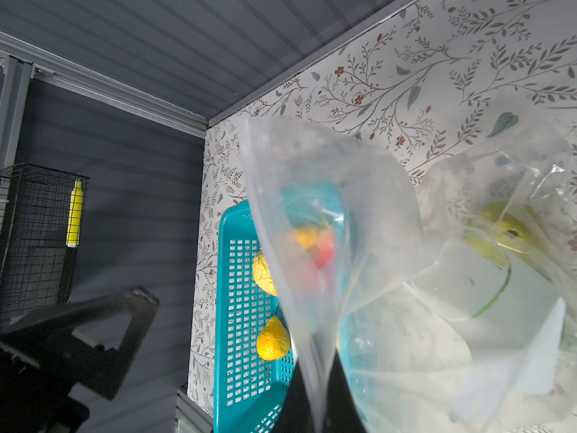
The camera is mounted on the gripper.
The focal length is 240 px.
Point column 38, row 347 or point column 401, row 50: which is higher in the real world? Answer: point column 38, row 347
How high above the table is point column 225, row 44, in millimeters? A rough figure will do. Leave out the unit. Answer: 107
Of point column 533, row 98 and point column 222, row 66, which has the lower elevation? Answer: point column 533, row 98
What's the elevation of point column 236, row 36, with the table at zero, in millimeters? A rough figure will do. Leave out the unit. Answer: 105
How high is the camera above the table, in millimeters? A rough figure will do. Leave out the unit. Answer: 329
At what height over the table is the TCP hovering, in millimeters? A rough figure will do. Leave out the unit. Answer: 251
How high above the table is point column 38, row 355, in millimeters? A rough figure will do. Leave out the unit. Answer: 315
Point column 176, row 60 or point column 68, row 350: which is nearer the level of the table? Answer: point column 176, row 60
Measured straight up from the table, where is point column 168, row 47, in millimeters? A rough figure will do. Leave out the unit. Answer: 177
